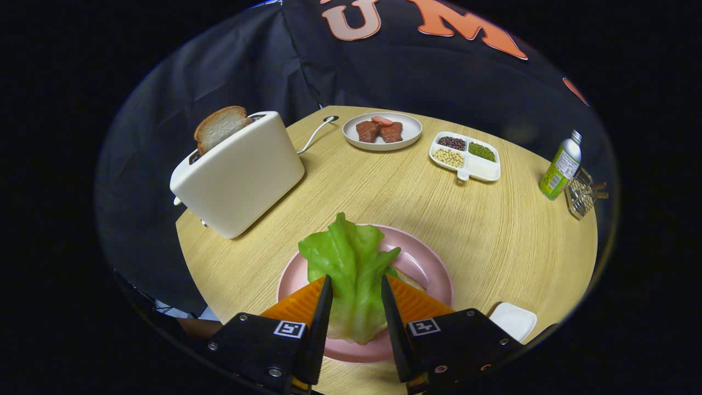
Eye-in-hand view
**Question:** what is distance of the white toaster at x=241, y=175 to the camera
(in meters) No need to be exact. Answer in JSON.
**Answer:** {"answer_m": 0.23}

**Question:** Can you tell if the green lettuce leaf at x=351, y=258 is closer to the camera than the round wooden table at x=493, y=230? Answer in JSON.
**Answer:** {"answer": true}

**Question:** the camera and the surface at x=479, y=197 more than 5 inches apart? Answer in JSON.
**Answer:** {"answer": true}

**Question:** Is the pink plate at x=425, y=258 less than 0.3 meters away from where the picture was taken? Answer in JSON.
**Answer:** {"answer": true}

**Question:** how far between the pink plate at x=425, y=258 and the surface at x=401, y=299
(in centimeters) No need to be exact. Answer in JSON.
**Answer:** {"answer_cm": 11}

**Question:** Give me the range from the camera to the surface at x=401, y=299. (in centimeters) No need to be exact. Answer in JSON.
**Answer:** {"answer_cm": 10}

